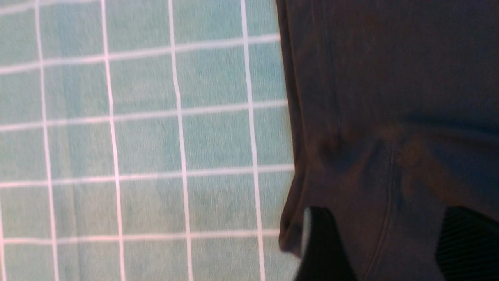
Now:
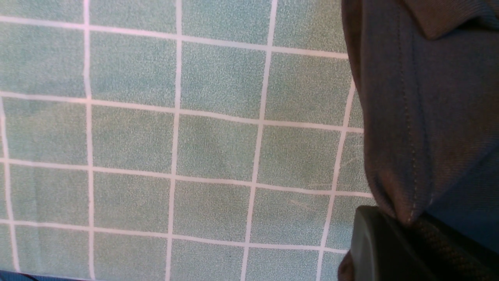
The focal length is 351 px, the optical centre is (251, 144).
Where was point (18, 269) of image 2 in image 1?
out of view
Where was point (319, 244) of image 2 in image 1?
out of view
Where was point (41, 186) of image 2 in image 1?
out of view
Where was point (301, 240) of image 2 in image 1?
out of view
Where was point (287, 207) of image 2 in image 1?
out of view
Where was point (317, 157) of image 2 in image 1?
out of view
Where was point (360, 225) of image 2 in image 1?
on the gripper
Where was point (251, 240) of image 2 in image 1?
out of view
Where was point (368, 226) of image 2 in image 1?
on the gripper
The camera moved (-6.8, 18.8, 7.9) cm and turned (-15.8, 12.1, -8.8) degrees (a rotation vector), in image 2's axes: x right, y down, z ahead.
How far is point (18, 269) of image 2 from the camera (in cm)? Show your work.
Same point in image 1: out of view, so can't triangulate
Estimated depth ≈ 22.7 cm
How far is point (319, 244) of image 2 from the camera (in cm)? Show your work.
Same point in image 1: out of view, so can't triangulate
Estimated depth ≈ 22.3 cm
